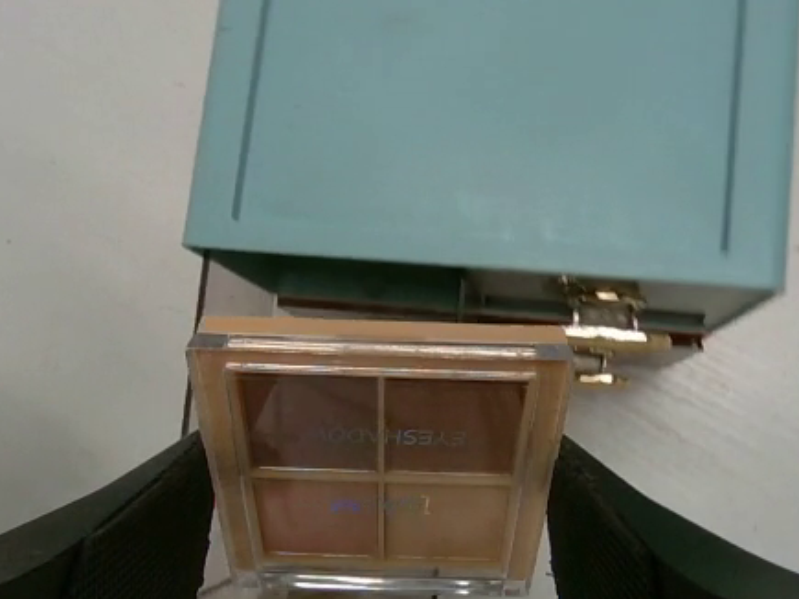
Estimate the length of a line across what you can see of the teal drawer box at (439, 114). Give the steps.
True span ~ 16.1 cm
Endpoints: (204, 99), (792, 137)
Apparent span = sqrt((792 - 204)**2 + (137 - 99)**2) = 589 px
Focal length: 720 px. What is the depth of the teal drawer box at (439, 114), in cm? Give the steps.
Depth = focal length * true span / apparent span = 720 * 16.1 / 589 = 19.7 cm
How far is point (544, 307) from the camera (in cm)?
22.7
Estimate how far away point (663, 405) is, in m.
0.321
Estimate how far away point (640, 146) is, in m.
0.190
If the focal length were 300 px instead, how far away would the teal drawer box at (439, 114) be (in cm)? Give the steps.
Depth = focal length * true span / apparent span = 300 * 16.1 / 589 = 8.2 cm
